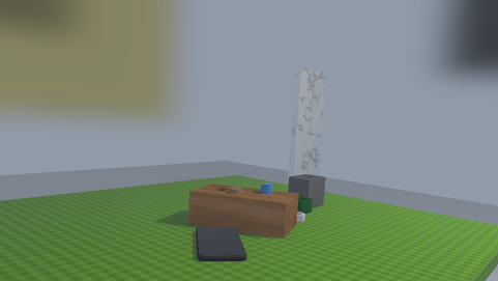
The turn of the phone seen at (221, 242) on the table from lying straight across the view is 82°.
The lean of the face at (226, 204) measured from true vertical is 0°.
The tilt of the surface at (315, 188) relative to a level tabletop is 90°.
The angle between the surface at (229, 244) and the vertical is 90°.
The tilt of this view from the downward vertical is 86°.
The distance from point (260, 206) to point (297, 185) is 25.4 cm.
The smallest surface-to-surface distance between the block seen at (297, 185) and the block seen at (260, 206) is 14.1 cm.
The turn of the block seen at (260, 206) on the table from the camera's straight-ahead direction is 71°.
